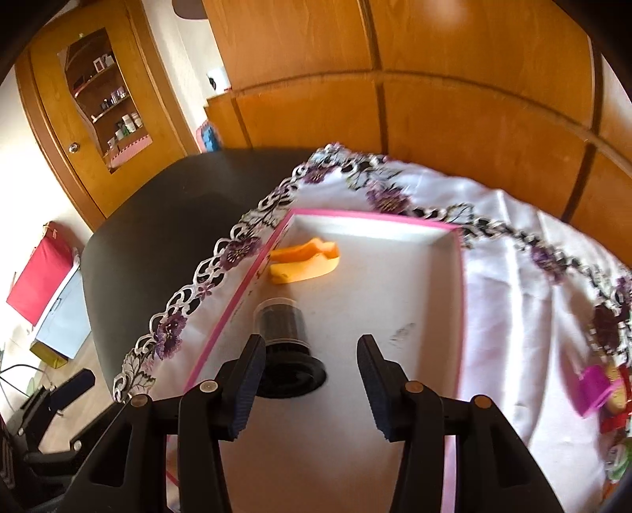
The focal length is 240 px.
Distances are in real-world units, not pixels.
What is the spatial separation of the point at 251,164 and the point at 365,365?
50.5 centimetres

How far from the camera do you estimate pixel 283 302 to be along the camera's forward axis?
18.5 centimetres

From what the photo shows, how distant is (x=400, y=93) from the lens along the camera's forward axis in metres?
0.297

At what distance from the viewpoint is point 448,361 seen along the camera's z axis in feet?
0.510

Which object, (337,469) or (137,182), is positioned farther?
(137,182)

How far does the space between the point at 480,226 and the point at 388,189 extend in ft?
0.448

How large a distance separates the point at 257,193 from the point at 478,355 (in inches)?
15.01

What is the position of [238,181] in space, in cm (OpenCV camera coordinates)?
(-14.3, -18.7, 44.2)

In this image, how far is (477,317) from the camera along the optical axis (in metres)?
0.180

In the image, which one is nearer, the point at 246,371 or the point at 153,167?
the point at 246,371

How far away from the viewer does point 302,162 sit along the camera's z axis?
430 mm

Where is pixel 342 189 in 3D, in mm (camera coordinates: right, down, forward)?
(45, -123, 332)

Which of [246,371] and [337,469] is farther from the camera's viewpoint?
[337,469]

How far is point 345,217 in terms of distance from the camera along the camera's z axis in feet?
0.837

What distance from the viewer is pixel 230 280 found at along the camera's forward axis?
0.267 m

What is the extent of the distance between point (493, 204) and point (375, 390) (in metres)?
0.326

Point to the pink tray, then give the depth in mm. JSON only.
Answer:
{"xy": [460, 300], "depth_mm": 165}

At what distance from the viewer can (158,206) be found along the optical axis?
0.490 m
